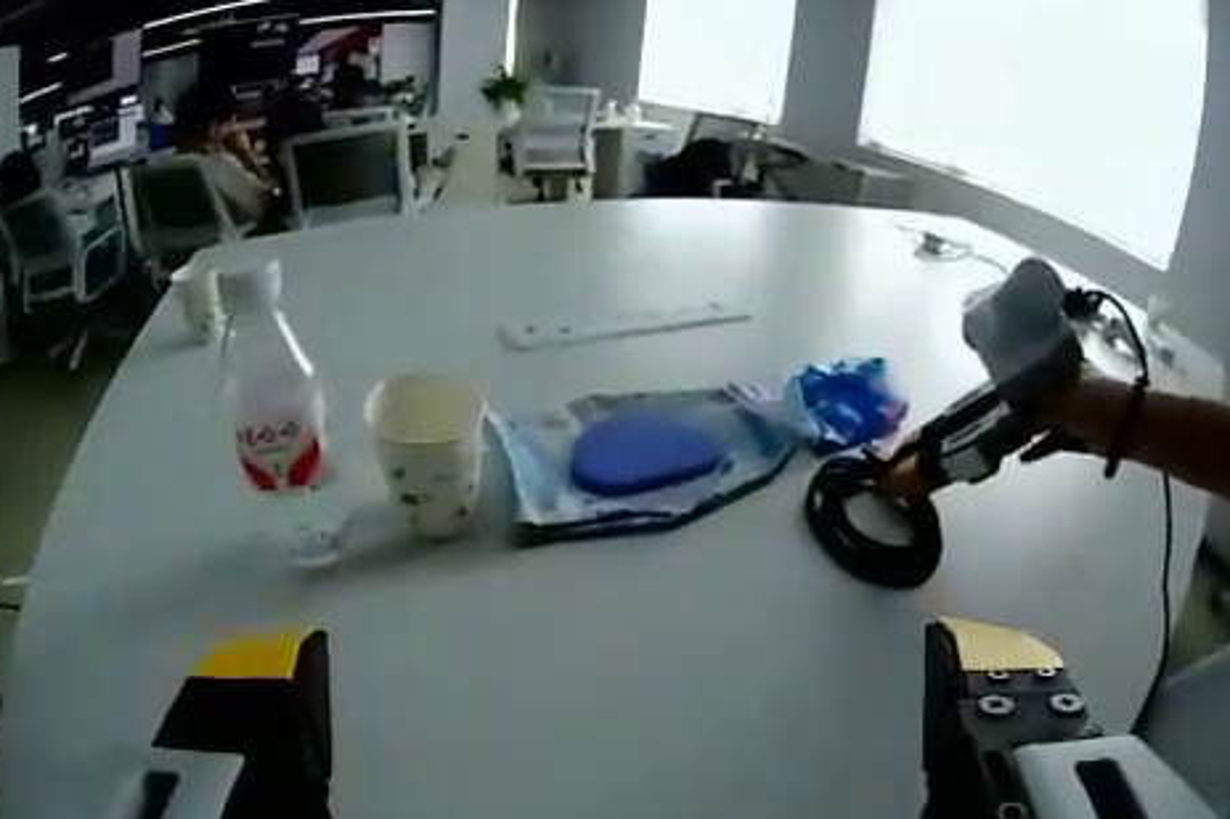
In the real world, how long is the paper cup?
9.7 centimetres or so.

Given the paper cup and the blue-pad pouch, return the one closer to the camera.
That would be the paper cup.

From the blue-pad pouch near (637,459), how far is the paper cup near (428,449)?
They're about 15.6 centimetres apart.

